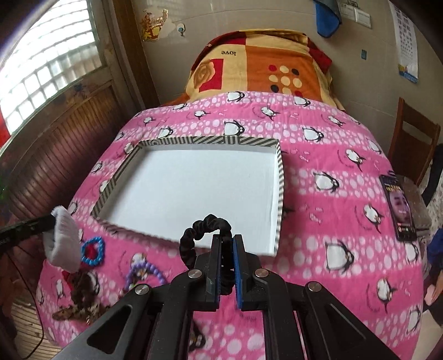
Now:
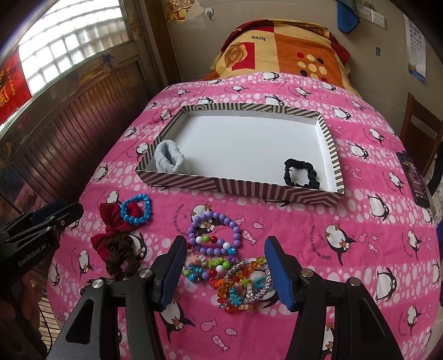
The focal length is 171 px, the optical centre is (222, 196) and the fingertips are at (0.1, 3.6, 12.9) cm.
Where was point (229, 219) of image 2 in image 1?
[157, 270]
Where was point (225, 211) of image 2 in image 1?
[157, 262]
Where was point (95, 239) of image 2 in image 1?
[64, 273]
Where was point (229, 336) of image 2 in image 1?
out of view
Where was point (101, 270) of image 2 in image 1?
[70, 298]
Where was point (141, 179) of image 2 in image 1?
[97, 222]
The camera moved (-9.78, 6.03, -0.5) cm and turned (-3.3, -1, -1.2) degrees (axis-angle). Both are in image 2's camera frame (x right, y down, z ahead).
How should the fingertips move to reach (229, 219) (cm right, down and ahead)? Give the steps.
Match in image 1: (157, 270)
Lens distortion: too large to triangulate
Depth by eye ~ 22.3 cm
Right of the camera = (x - centre x) * depth / focal length = (229 - 222) * 22.3 / 171 = 0.9 cm
Down from the camera = (y - centre y) * depth / focal length = (219 - 196) * 22.3 / 171 = 3.0 cm
From the fingertips = (right, down, depth) - fingertips = (0.9, 3.0, 22.3) - (0.1, 3.6, 12.9) = (0.8, -0.6, 9.4) cm
Would the fingertips close on that exact spot? no
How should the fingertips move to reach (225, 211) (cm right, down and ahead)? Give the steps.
Match in image 1: (157, 262)
Lens distortion: too large to triangulate
Depth by eye ~ 23.7 cm
Right of the camera = (x - centre x) * depth / focal length = (225 - 222) * 23.7 / 171 = 0.4 cm
Down from the camera = (y - centre y) * depth / focal length = (211 - 196) * 23.7 / 171 = 2.1 cm
From the fingertips = (right, down, depth) - fingertips = (0.4, 2.1, 23.7) - (0.1, 3.6, 12.9) = (0.3, -1.5, 10.8) cm
Would the fingertips close on that exact spot? no
